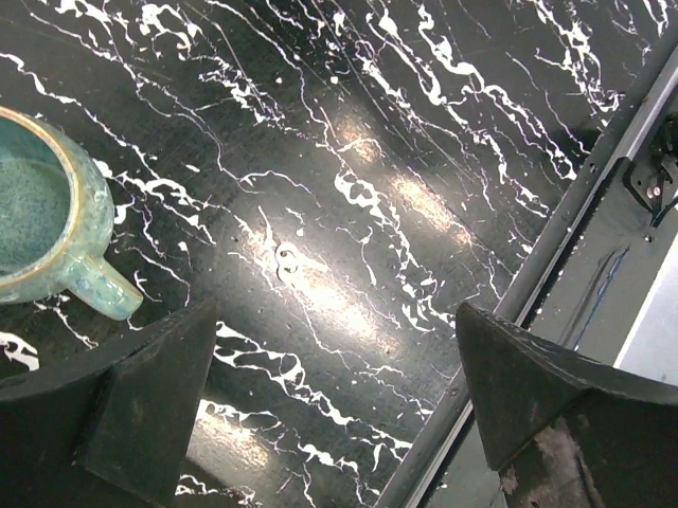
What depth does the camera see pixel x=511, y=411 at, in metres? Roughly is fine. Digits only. 0.10
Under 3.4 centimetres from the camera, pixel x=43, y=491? no
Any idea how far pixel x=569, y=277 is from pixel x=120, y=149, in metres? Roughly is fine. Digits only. 0.44
